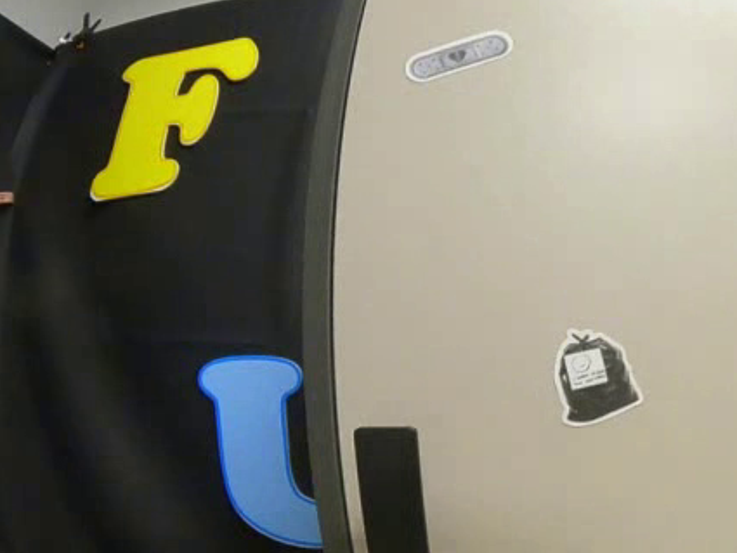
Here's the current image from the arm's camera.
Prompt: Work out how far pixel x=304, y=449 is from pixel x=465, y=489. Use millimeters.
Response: 493 mm

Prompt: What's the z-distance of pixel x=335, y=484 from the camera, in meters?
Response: 0.257 m

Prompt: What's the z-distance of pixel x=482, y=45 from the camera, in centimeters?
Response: 27.9 cm

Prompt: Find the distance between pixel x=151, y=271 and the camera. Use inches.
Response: 31.9 in

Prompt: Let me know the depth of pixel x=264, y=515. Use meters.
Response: 0.685 m

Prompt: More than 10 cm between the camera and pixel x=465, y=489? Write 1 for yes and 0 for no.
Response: 1

